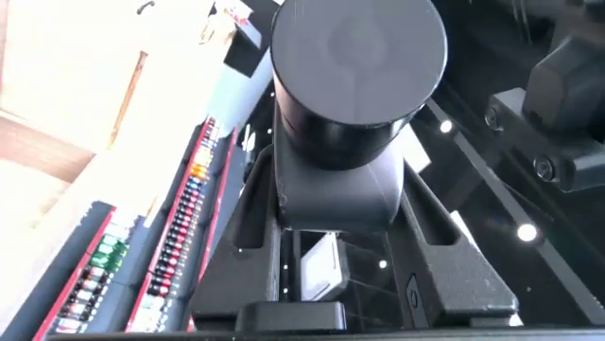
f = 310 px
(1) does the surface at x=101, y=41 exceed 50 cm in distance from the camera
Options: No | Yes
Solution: Yes
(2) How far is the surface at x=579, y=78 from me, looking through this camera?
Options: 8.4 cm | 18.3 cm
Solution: 18.3 cm
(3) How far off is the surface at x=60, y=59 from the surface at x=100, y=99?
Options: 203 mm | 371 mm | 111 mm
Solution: 111 mm
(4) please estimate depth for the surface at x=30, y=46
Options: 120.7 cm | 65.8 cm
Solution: 65.8 cm
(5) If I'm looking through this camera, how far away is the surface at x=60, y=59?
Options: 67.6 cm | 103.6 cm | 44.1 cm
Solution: 67.6 cm
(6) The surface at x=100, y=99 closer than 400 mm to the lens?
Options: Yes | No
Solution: No
